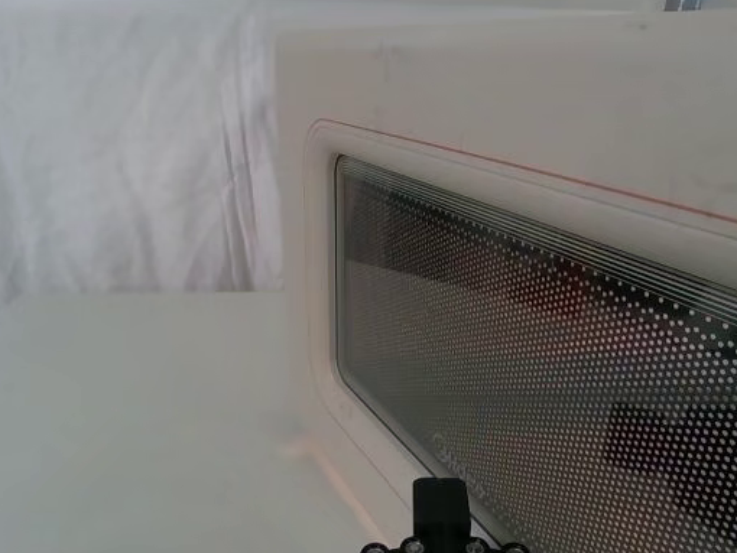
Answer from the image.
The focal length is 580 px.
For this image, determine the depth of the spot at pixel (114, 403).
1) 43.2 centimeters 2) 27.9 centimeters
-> 1
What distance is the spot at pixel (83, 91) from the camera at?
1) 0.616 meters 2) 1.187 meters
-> 1
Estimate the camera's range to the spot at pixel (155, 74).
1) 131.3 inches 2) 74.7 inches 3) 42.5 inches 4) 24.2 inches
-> 4
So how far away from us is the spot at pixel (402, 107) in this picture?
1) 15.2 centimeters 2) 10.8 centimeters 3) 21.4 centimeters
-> 3
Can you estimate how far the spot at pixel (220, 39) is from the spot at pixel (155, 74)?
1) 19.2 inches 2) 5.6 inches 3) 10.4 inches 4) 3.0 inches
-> 4
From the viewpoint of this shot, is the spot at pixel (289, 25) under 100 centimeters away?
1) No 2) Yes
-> 2
